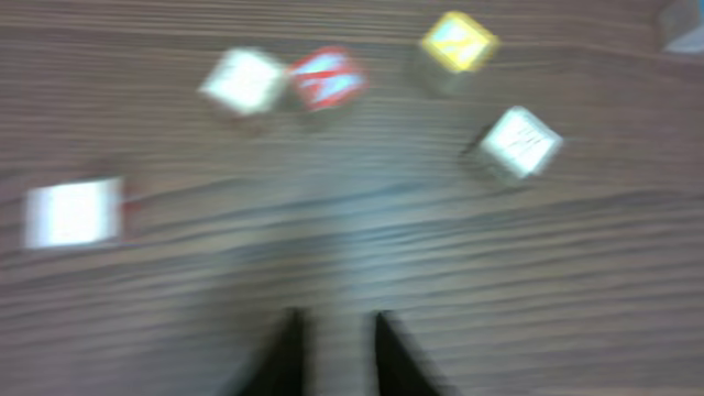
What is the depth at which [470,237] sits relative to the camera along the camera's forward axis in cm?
21.3

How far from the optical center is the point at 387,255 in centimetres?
20.7

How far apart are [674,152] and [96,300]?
1.199ft

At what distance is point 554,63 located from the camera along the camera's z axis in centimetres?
24.0

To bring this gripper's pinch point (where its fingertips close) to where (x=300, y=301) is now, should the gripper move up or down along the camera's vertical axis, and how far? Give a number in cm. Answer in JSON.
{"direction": "down", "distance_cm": 2.4}

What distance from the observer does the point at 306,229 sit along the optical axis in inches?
8.10

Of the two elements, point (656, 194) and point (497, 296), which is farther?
point (656, 194)

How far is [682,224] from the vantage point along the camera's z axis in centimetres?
22.6

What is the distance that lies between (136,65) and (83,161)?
65 millimetres

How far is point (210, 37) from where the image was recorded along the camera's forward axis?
0.729 ft

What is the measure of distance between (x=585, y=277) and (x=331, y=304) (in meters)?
0.155

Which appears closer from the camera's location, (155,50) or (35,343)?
(35,343)

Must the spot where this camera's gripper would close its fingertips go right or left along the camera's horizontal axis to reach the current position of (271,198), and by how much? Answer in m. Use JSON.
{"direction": "left", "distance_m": 0.045}

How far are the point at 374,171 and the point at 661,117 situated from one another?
0.202 meters

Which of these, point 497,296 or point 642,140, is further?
point 642,140

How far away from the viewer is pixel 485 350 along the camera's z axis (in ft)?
0.663

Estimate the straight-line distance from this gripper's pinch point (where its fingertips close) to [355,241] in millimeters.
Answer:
113

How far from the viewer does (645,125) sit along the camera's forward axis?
237mm

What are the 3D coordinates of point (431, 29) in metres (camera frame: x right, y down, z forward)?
(0.055, -0.111, 0.236)

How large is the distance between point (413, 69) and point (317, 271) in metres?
0.140

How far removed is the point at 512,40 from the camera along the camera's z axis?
0.240 meters

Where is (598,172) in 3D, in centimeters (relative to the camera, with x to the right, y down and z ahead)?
(16.1, -1.6, 22.8)

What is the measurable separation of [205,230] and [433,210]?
0.133 metres

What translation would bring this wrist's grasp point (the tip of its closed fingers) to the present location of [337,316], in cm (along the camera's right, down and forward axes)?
(-0.6, 3.2, 10.4)

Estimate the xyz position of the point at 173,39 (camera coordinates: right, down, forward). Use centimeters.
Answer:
(-10.9, -9.8, 22.0)
